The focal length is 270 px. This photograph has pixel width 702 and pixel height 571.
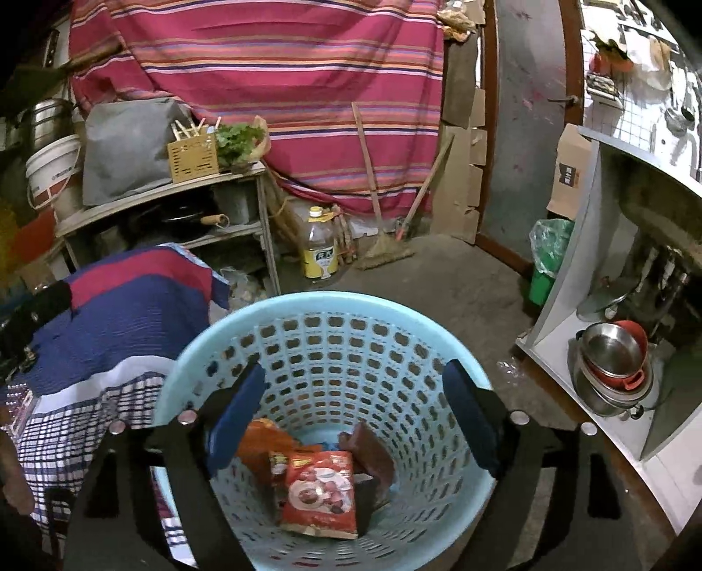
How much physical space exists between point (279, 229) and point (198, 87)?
0.724 meters

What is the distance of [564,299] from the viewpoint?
61.2cm

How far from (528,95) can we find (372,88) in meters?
0.778

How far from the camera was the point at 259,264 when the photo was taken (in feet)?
3.452

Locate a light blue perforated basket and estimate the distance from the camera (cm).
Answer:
(333, 316), 27.0 cm

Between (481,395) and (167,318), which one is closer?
(481,395)

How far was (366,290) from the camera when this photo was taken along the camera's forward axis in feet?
3.752

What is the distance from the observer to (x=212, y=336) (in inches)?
8.19

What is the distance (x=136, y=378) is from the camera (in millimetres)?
168

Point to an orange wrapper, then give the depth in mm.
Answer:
[259, 444], 228 mm

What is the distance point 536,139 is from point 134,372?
151.4 cm

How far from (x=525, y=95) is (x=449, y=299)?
1.096 m

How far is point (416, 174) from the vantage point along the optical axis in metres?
1.365

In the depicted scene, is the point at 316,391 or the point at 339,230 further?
the point at 339,230

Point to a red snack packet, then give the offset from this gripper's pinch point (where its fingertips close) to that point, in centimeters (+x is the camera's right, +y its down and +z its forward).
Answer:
(320,496), offset (-3.2, 16.9, 8.0)

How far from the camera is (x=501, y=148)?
3.664 ft

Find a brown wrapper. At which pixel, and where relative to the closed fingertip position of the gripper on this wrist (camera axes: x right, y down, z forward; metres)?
(373,452), offset (0.025, 0.164, 0.160)

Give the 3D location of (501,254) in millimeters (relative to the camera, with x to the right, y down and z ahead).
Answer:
(831, -188, 1336)

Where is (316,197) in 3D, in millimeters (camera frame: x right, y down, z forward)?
(-167, -426, 1214)

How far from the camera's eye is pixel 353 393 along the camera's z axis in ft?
1.052
